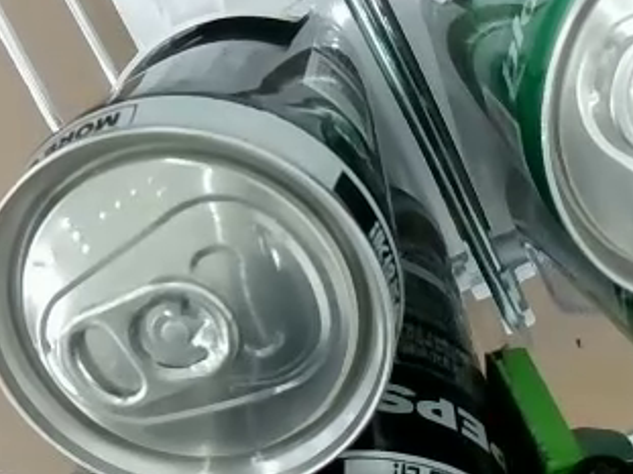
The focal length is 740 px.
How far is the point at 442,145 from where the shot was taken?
0.730 ft

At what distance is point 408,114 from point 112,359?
14.7cm

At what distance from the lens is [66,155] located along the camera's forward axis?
0.272 ft

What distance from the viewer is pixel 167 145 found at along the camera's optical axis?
83 millimetres

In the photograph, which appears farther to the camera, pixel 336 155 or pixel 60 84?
pixel 60 84

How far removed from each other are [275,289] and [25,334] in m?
0.035

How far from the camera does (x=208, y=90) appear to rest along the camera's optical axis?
9.3cm

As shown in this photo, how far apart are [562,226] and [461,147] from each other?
13.7cm

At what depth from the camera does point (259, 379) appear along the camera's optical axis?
0.092 m

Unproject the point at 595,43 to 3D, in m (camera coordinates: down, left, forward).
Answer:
(-0.022, -0.033, 0.080)

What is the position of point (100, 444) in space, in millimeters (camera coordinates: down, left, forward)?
(30, 30, 99)

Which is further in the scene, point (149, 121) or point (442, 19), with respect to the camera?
point (442, 19)

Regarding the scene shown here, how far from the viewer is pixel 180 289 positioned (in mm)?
86

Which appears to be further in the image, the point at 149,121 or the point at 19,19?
the point at 19,19

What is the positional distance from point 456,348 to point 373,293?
0.054 metres

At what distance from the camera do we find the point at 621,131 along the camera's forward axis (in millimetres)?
83

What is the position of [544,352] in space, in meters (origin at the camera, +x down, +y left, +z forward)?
(0.043, -0.084, 0.262)

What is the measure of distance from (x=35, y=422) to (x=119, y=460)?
1.3 cm

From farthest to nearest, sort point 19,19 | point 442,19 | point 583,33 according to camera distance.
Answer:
1. point 19,19
2. point 442,19
3. point 583,33

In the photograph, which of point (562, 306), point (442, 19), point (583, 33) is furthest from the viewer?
point (562, 306)

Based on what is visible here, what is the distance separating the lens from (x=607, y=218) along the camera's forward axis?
8.7cm

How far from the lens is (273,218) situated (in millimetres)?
84

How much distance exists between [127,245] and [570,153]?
5.4cm
